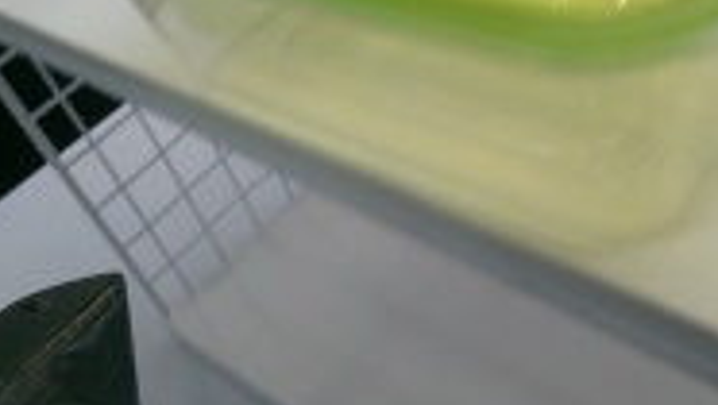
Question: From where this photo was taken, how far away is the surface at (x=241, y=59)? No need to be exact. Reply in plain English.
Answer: About 19 cm from the camera.

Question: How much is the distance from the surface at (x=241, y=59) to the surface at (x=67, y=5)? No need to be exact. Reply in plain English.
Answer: roughly 9 cm

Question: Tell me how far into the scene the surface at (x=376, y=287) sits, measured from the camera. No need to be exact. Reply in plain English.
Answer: The surface at (x=376, y=287) sits about 40 cm away.

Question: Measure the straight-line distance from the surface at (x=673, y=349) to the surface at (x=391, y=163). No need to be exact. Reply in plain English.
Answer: Straight line: 6 cm.

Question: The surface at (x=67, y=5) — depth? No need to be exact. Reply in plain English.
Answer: 26 cm from the camera.

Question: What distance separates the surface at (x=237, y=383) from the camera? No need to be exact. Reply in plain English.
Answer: 40 cm.

